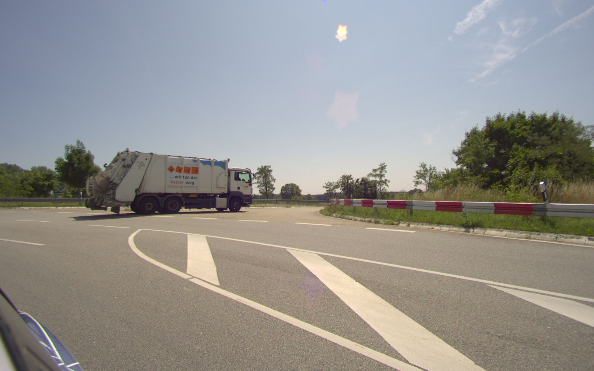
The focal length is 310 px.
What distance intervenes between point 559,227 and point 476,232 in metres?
1.72

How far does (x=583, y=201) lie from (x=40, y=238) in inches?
660

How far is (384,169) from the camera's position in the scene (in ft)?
218

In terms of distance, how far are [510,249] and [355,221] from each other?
6.86 metres

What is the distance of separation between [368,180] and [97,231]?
6078cm

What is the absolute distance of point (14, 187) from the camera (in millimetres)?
37860

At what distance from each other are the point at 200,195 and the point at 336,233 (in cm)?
1334

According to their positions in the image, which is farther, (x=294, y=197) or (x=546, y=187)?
(x=294, y=197)

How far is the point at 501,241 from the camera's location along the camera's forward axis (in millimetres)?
7006

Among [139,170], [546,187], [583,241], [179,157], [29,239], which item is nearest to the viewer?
[583,241]

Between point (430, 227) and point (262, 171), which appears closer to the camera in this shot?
point (430, 227)

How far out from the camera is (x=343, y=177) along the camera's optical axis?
59.1 m

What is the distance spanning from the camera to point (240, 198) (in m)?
21.2

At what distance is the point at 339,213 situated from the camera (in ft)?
52.1

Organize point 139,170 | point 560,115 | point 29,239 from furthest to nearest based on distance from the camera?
point 560,115 > point 139,170 > point 29,239

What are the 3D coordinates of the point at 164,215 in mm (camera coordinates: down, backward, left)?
(1693, -17103, 7089)

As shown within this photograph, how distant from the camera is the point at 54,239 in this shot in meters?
9.43

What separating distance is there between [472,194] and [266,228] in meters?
10.1

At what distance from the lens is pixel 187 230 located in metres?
10.6

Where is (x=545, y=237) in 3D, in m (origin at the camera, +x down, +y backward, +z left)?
(1.20, -7.21, -5.91)

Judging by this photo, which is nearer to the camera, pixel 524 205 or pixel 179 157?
pixel 524 205

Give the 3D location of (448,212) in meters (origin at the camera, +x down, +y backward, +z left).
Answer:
(0.93, -10.56, -5.35)

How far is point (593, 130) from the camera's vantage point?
722 inches
